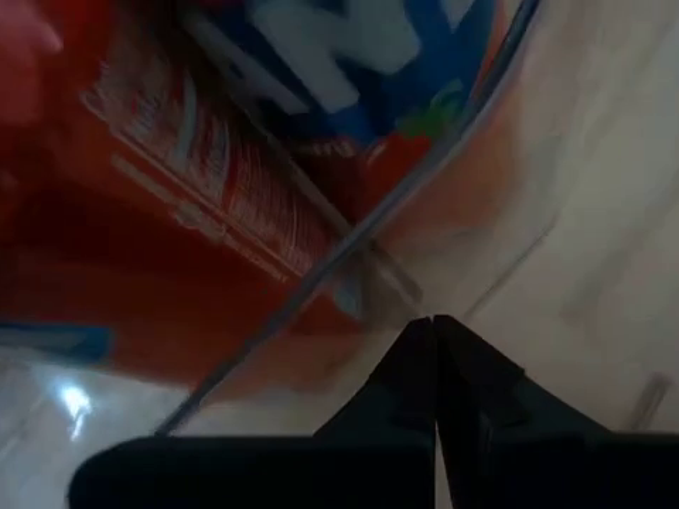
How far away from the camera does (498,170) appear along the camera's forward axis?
15.6 cm

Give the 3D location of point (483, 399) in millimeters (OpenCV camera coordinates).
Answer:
(21, 21, 64)

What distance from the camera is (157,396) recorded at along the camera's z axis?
0.18 metres

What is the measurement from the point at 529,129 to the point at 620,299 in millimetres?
68

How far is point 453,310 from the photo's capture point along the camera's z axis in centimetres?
14.4

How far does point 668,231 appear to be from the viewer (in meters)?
0.12

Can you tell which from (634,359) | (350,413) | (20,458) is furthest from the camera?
(20,458)

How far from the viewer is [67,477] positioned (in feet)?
0.60

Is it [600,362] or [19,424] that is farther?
[19,424]

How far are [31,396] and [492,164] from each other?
0.695ft

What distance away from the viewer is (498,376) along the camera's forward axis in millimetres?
71

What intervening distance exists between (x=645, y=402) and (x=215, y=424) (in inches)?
5.32

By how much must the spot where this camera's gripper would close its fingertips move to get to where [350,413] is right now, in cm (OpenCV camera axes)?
(-1.9, 0.2, -4.5)

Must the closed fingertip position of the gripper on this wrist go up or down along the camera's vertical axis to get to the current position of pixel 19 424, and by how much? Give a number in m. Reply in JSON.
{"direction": "down", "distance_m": 0.051}

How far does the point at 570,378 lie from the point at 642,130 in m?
0.08

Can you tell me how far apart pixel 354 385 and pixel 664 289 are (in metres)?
0.10

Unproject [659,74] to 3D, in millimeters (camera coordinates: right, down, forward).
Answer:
(108, -61, 144)

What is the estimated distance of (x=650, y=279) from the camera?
0.12 meters

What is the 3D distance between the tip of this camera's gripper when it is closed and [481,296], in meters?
0.04

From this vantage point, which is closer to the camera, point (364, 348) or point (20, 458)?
point (364, 348)

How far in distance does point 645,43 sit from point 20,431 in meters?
0.29

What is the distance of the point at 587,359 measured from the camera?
4.78 inches

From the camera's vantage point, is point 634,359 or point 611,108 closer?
point 634,359

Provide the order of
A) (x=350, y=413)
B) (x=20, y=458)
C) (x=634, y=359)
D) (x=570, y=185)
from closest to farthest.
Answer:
(x=350, y=413) < (x=634, y=359) < (x=570, y=185) < (x=20, y=458)

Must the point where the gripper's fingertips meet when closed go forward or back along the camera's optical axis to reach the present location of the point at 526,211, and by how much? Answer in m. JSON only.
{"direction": "forward", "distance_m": 0.038}

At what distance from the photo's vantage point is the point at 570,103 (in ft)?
0.51

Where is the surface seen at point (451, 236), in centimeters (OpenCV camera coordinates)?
(3.9, -0.6, 15.4)
